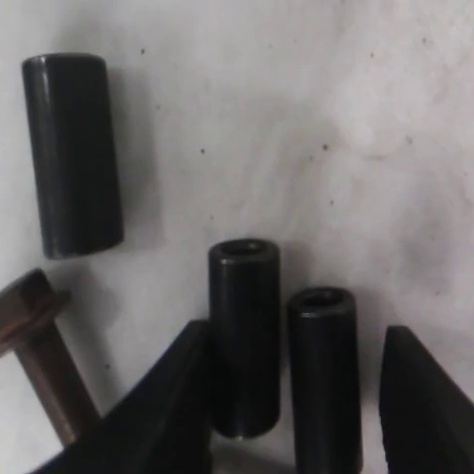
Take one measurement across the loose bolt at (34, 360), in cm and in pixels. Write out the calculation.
Physical size ≈ 3.1 cm
Opposite edges: (14, 281), (52, 426)
Size in the image = sqrt((52 - 14)^2 + (426 - 281)^2) = 150 px
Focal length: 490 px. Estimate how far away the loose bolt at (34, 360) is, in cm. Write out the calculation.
Depth = focal length * physical size / size in the image = 490 * 3.1 / 150 = 10.1 cm
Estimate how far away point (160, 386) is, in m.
0.089
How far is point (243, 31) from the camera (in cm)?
10.6
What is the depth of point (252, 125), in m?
0.111
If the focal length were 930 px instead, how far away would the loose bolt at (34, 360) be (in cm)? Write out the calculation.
Depth = focal length * physical size / size in the image = 930 * 3.1 / 150 = 19.2 cm
